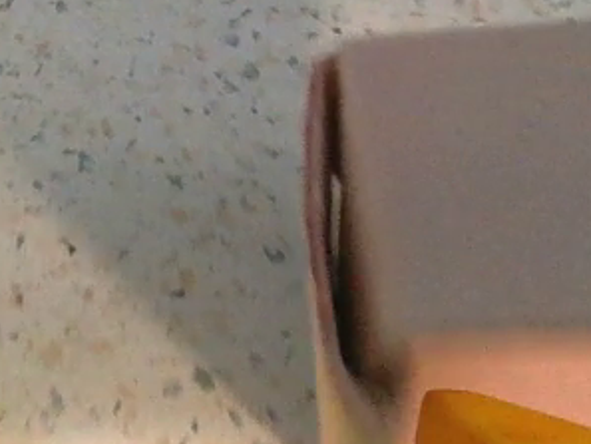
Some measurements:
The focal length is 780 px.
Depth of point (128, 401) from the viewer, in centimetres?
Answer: 13.8 cm
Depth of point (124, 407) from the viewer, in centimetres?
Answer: 13.8 cm
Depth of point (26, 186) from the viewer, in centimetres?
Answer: 13.2 cm
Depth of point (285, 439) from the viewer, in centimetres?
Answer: 14.9 cm
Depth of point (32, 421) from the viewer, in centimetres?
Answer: 13.2 cm
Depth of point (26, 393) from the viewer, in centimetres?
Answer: 13.2 cm
